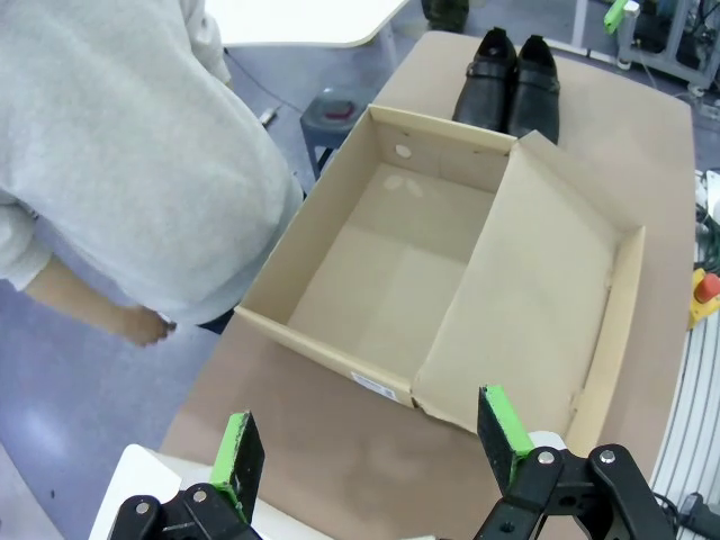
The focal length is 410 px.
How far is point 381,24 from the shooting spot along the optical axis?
2.716 ft

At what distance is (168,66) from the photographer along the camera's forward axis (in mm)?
412

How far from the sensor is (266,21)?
93.3 centimetres

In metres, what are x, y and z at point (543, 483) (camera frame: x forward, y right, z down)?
(0.082, 0.044, 0.049)

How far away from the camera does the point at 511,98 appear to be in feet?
1.934

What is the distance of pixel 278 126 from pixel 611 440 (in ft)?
6.767

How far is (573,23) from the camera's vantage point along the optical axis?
206.1 centimetres

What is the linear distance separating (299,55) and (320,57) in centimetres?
16.3

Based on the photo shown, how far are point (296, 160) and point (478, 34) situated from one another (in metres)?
1.401

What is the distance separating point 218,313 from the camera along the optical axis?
2.266ft

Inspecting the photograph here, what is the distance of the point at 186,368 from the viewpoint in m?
1.642

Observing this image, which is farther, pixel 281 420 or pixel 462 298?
pixel 281 420

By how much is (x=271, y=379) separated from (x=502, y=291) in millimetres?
310

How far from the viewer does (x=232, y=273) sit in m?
0.630

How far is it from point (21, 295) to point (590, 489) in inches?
124.56

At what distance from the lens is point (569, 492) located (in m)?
0.084

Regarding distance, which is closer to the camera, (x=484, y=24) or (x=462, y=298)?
(x=462, y=298)

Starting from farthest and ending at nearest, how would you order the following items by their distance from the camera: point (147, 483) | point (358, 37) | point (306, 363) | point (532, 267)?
point (358, 37)
point (306, 363)
point (532, 267)
point (147, 483)

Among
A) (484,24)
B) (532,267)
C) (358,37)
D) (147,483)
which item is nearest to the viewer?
(147,483)

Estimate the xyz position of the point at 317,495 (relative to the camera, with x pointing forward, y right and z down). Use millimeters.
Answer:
(442, -52, 263)

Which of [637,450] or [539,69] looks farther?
[539,69]

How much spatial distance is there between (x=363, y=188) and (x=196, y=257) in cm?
26.9

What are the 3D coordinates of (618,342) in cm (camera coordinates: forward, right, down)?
(41.5, 30.5, 7.8)
